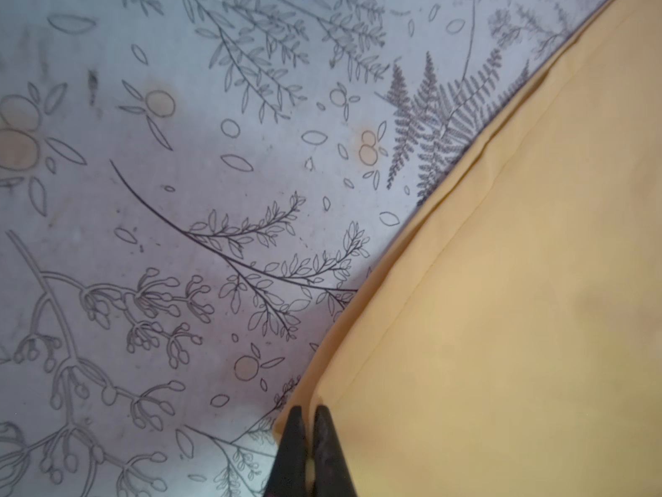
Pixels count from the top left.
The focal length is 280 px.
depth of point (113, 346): 0.084 metres.
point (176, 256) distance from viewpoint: 0.091 metres.
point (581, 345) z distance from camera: 0.154 metres.
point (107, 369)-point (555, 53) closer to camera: Point (107, 369).
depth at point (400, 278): 0.121 metres.
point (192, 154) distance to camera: 0.093 metres.
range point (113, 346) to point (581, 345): 0.212 metres.
